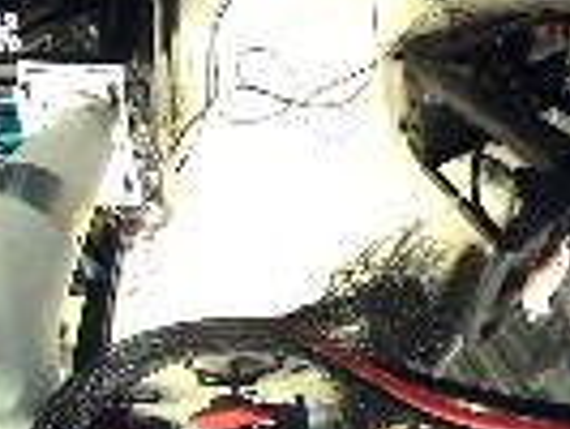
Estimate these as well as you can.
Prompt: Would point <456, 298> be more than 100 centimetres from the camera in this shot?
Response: Yes.

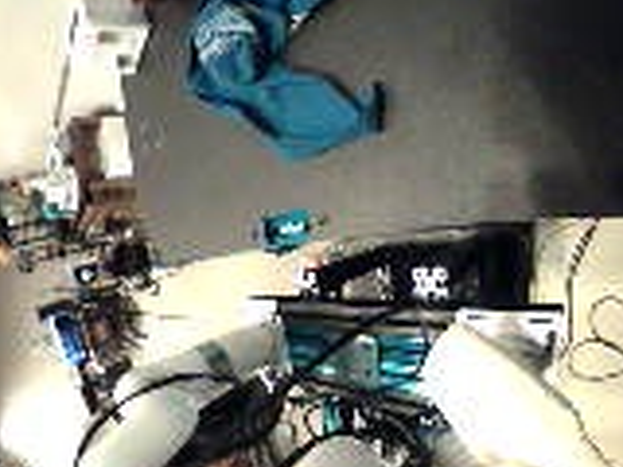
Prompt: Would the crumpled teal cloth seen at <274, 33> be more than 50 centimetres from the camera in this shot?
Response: No.

